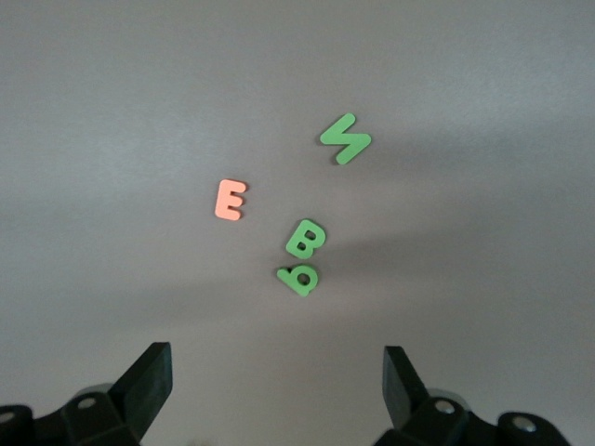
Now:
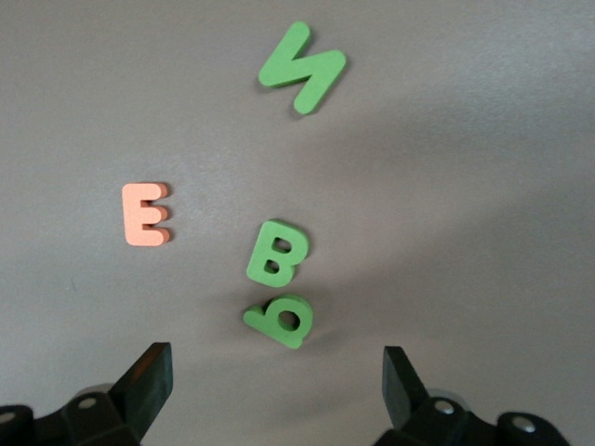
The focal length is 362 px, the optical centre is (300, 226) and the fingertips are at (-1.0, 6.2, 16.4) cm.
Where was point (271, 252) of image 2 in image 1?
[303, 237]
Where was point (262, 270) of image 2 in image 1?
[295, 247]
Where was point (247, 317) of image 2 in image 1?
[279, 273]
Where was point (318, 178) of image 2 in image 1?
[339, 200]
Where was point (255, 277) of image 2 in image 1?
[290, 250]
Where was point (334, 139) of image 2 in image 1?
[353, 180]
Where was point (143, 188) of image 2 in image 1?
[234, 184]
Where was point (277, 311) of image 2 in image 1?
[298, 272]
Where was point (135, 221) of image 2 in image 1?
[224, 203]
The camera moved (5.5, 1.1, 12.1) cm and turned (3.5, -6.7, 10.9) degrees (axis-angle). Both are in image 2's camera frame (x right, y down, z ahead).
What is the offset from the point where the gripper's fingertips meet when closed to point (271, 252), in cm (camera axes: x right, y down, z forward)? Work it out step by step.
In image 1: (303, 237)
Lens distortion: small
Corrected for the turn = (303, 237) rotated by (-3.5, 6.7, -10.9) degrees = (350, 254)
Shift in x = 350 - 271 = 79 px
Pixels from centre = 350 - 300 = 50 px
Depth = (focal length · move right - pixels from centre · move ahead) / shift = (362 · 5.5 - 50 · 12.1) / 79 = (1991 - 605) / 79 = 1386 / 79 = 17.5 cm
Right of the camera = (x - centre x) · depth / focal length = (271 - 300) · 17.5 / 362 = -1.4 cm
Down from the camera = (y - centre y) · depth / focal length = (252 - 226) · 17.5 / 362 = 1.3 cm
Offset = (right, down, depth) - fingertips = (-1.4, 1.3, 17.5) - (-1.0, 6.2, 16.4) = (-0.4, -4.9, 1.1) cm
Between the fingers? no
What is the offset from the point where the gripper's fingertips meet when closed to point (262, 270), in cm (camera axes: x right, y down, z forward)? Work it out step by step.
In image 1: (295, 247)
Lens distortion: small
Corrected for the turn = (295, 247) rotated by (-3.5, 6.7, -10.9) degrees = (344, 266)
Shift in x = 344 - 262 = 82 px
Pixels from centre = 344 - 300 = 44 px
Depth = (focal length · move right - pixels from centre · move ahead) / shift = (362 · 5.5 - 44 · 12.1) / 82 = (1991 - 532.4) / 82 = 1458.6 / 82 = 17.8 cm
Right of the camera = (x - centre x) · depth / focal length = (262 - 300) · 17.8 / 362 = -1.9 cm
Down from the camera = (y - centre y) · depth / focal length = (270 - 226) · 17.8 / 362 = 2.2 cm
Offset = (right, down, depth) - fingertips = (-1.9, 2.2, 17.8) - (-1.0, 6.2, 16.4) = (-0.9, -4.0, 1.4) cm
Between the fingers? no
